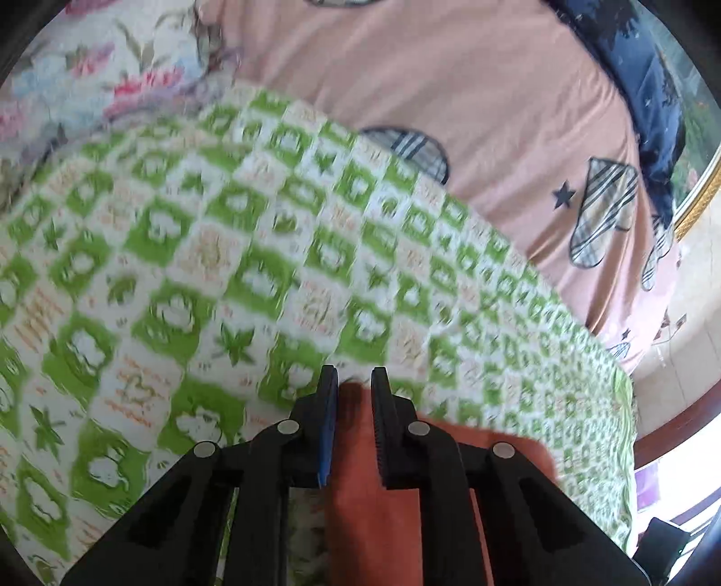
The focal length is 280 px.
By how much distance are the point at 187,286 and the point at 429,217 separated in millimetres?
252

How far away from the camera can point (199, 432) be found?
0.113 meters

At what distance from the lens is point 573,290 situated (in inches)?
15.48

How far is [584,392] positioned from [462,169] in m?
0.456

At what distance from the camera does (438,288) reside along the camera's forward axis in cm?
26.5

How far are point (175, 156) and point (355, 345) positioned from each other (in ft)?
0.681

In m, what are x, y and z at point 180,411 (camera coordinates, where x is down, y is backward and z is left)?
(0.055, -0.113, 0.088)

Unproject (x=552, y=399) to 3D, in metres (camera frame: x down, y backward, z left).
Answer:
(0.146, -0.322, -0.298)

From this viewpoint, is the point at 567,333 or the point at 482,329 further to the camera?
the point at 567,333

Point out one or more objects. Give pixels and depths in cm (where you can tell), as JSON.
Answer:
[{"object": "blanket", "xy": [180, 271], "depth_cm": 14.4}, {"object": "cloth", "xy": [361, 473]}, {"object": "pink sheet", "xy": [450, 89], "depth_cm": 22.0}]

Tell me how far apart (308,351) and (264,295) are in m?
0.044

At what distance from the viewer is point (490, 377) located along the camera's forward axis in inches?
10.08

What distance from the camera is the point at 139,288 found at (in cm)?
12.7

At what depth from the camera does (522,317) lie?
0.352m

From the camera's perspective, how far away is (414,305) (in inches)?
9.29

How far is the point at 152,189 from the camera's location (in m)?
0.148

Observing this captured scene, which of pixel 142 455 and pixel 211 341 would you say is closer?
pixel 142 455

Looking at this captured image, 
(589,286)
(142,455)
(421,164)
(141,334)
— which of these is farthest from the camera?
(589,286)
